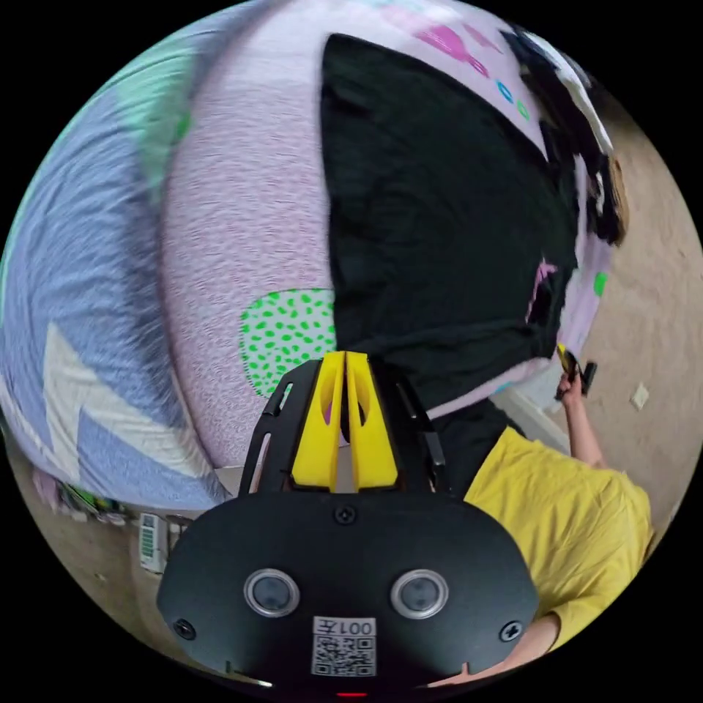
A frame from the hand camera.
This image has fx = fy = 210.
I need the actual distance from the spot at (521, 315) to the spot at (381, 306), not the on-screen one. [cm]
36
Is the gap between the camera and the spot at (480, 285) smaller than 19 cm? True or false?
False
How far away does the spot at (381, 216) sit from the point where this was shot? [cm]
16
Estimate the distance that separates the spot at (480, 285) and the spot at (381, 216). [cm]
19
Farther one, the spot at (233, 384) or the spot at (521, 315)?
spot at (521, 315)
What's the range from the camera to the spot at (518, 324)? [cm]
35
